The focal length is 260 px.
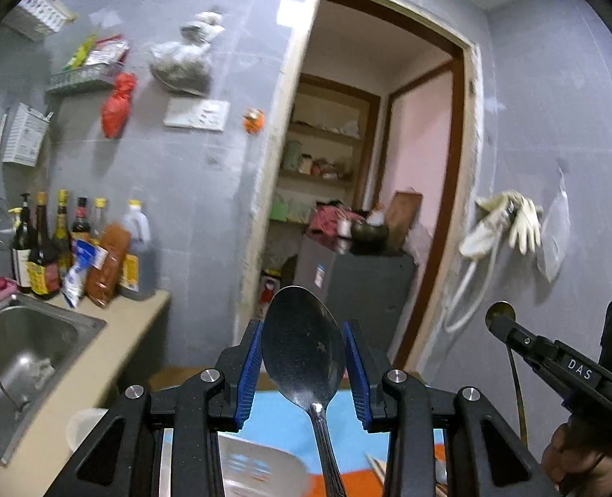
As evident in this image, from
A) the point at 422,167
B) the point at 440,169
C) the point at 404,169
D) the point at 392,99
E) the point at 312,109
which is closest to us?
the point at 440,169

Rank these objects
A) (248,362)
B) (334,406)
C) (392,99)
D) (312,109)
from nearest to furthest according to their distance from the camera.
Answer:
(248,362)
(334,406)
(392,99)
(312,109)

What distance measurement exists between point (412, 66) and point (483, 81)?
94.2cm

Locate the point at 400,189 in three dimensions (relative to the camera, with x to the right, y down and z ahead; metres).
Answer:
(0.619, -0.392, 1.579)

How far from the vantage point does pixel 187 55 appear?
1.525 ft

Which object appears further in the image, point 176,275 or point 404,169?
point 404,169

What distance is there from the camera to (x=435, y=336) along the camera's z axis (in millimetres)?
904

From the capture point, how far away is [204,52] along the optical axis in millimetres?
488

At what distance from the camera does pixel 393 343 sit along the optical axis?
1.311 m

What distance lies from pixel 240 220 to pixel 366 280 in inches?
28.87

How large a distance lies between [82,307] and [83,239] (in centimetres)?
20.3

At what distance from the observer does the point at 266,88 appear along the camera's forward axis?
0.614 metres

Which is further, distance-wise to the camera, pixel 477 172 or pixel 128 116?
pixel 477 172

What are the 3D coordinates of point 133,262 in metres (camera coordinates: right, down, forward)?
(-0.427, 0.031, 0.534)

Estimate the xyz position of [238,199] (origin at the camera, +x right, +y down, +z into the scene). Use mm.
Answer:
(-179, -133, 667)

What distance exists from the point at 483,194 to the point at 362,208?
1220 millimetres

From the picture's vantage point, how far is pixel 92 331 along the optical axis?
1.216ft

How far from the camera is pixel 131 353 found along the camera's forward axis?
0.379 meters

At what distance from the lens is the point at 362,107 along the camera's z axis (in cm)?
195.3

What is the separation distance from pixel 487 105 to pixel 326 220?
1.259m

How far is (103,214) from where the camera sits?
1.873 ft

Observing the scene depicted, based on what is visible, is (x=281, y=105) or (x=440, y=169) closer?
(x=281, y=105)

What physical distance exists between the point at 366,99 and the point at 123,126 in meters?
1.892
